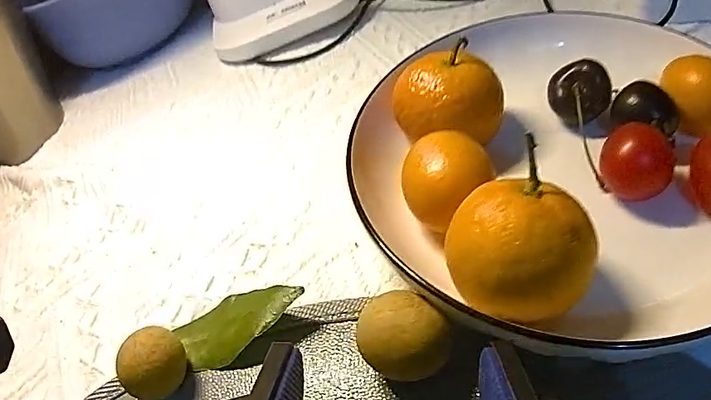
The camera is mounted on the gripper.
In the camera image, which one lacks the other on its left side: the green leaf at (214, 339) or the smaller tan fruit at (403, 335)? the green leaf
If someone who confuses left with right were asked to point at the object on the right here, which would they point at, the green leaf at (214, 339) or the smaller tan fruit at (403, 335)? the green leaf
